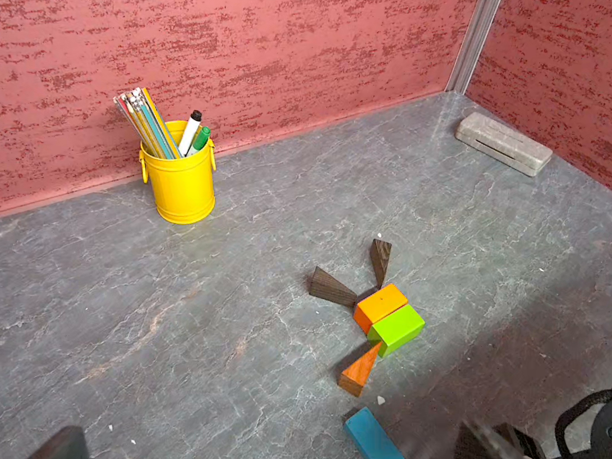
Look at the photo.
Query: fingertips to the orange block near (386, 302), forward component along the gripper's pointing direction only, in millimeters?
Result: Roughly 319 millimeters ahead of the tips.
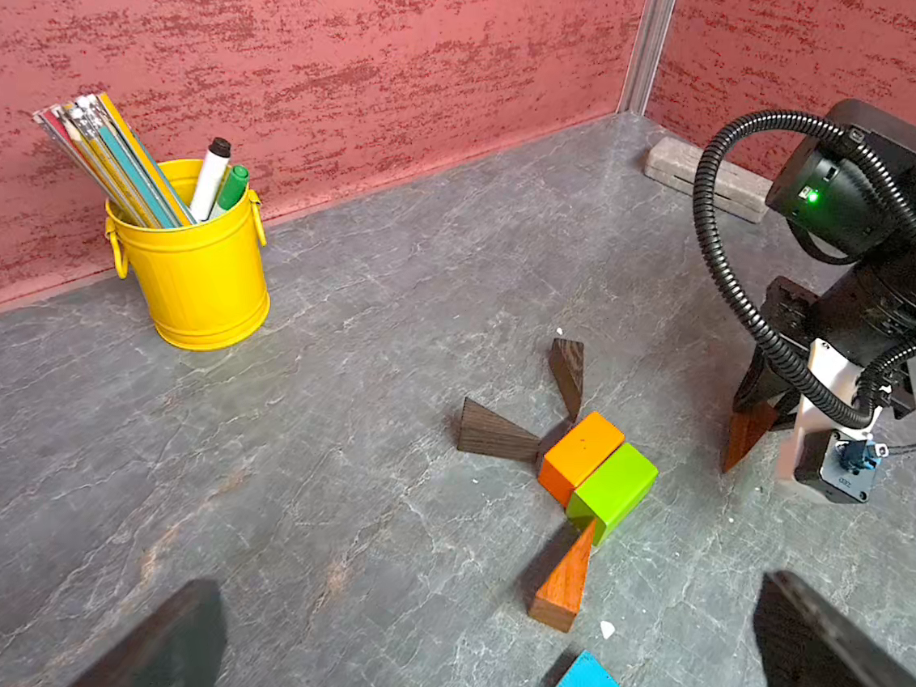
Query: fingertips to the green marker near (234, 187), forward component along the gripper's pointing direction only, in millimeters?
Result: Roughly 345 millimeters ahead of the tips.
